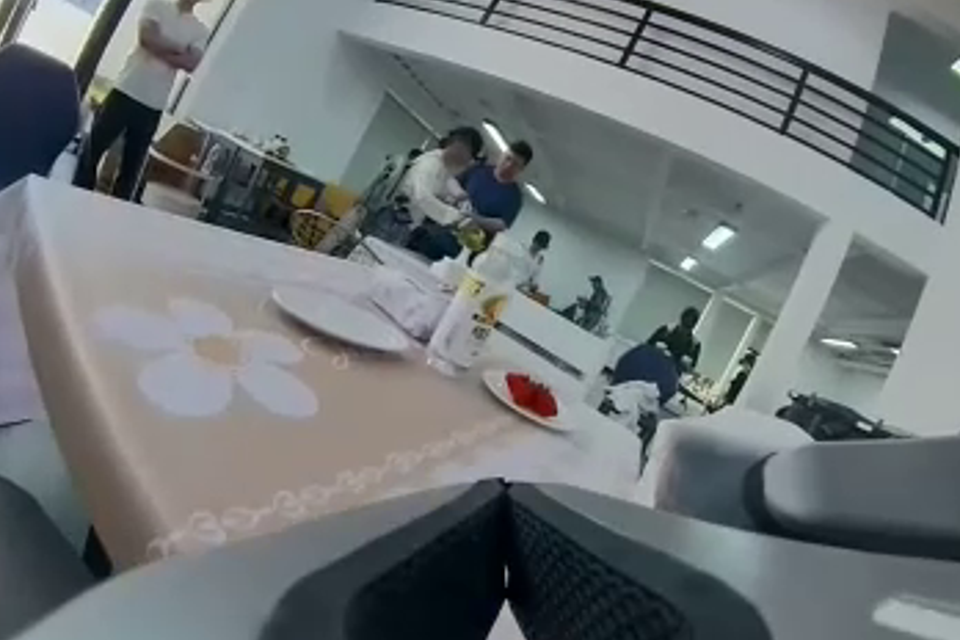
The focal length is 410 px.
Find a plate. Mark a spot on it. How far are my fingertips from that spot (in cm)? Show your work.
Where the fingertips would meet: at (539, 472), depth ~ 11.0 cm
Plate: at (351, 321), depth ~ 49.6 cm
Ahead = object depth - fingertip depth = 49.6 - 11.0 = 38.6 cm
Right of the fingertips ~ -20.6 cm
Down from the fingertips ~ -0.3 cm
Straight-line distance = sqrt(ahead**2 + right**2 + down**2) = sqrt(38.6**2 + (-20.6)**2 + (-0.3)**2) = 43.8 cm
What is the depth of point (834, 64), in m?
2.95
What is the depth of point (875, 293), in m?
3.33
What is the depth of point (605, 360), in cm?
104.6
